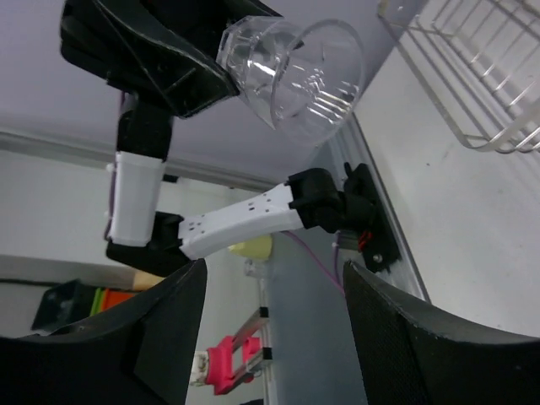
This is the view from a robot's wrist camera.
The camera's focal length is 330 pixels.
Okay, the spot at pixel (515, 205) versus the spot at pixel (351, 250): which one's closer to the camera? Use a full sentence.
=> Between the spot at pixel (515, 205) and the spot at pixel (351, 250), the one more in the foreground is the spot at pixel (515, 205).
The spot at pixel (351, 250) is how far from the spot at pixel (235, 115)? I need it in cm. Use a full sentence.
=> A string stretched from the spot at pixel (235, 115) to the spot at pixel (351, 250) would measure 39 cm.
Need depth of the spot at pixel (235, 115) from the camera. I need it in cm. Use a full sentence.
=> The spot at pixel (235, 115) has a depth from the camera of 73 cm.
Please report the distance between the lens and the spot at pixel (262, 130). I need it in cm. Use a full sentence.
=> The spot at pixel (262, 130) lies at roughly 77 cm from the camera.
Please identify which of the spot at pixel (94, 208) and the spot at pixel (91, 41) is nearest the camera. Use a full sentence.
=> Between the spot at pixel (94, 208) and the spot at pixel (91, 41), the one that comes first in depth is the spot at pixel (91, 41).
